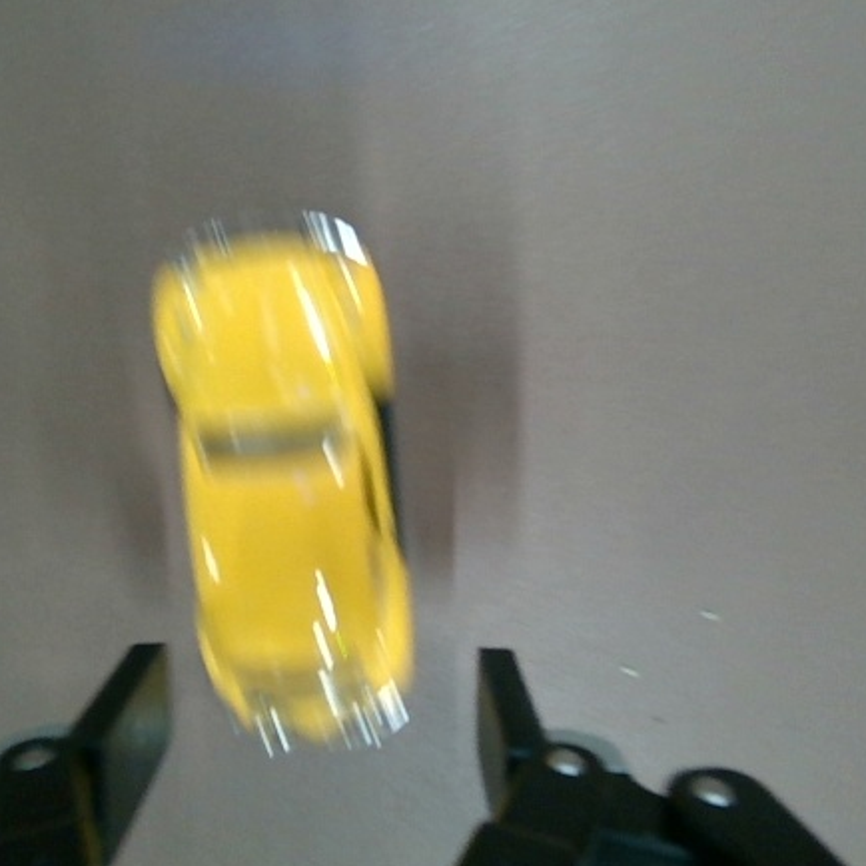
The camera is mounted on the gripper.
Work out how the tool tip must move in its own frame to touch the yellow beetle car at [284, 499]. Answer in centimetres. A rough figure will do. left by 1, up by 5 and back by 2
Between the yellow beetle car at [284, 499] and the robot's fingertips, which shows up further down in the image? the robot's fingertips
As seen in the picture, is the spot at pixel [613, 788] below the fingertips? yes
